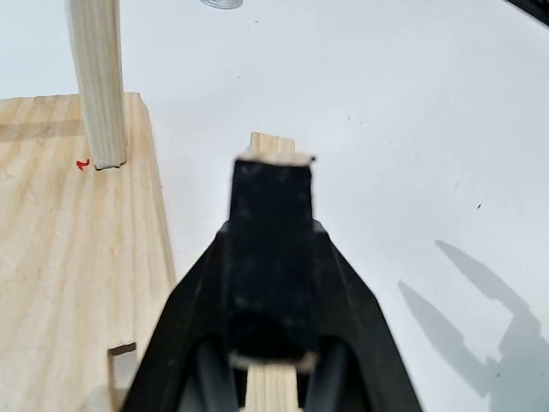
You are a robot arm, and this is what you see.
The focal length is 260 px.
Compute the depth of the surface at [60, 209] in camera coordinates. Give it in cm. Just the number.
14.0

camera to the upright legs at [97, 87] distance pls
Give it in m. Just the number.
0.118

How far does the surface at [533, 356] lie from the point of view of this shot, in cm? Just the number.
18.0

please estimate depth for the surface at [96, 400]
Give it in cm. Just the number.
10.7

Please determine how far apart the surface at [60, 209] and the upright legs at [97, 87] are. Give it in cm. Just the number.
6.9

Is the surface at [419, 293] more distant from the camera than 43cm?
No.

